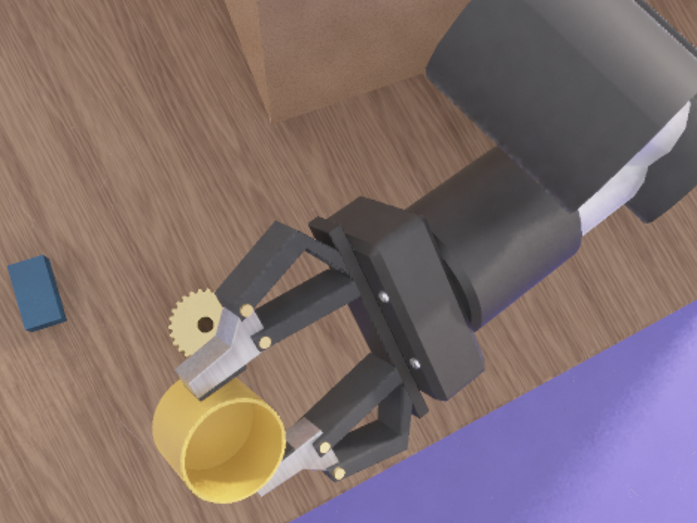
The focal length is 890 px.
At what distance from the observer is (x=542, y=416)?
54.83 inches

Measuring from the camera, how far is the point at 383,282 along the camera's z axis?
33.5cm

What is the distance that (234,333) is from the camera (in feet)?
1.06

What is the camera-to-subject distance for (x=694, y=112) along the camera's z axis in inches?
15.02

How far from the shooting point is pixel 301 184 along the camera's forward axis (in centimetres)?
57.0

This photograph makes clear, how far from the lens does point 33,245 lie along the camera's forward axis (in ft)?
1.82

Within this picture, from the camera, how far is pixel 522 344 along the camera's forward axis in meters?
0.56

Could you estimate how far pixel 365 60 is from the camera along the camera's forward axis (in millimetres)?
529

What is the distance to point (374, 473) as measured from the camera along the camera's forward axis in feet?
1.77

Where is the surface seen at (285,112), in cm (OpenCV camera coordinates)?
(-4.0, -9.4, 56.3)
